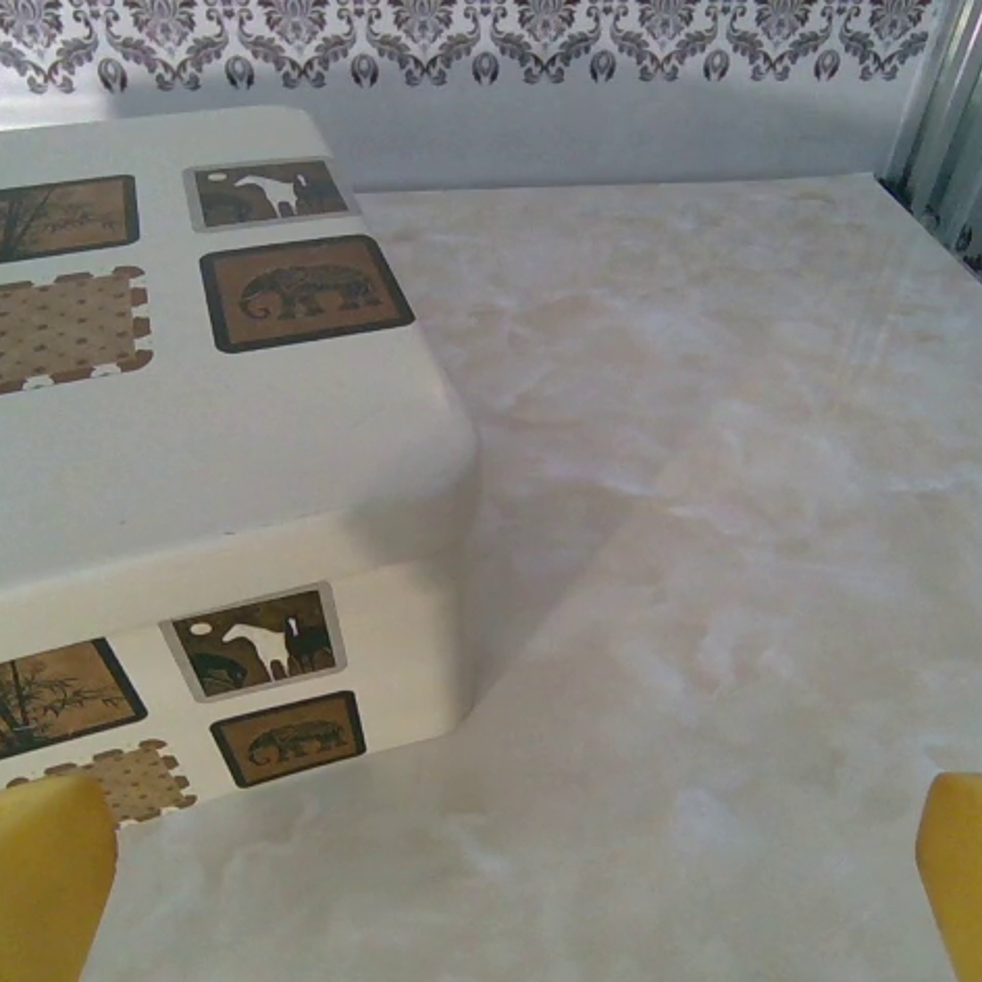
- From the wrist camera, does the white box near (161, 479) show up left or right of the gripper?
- Left
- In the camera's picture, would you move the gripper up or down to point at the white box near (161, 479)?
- Up
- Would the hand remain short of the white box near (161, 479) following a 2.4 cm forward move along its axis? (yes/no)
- Yes
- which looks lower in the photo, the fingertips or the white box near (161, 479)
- The fingertips
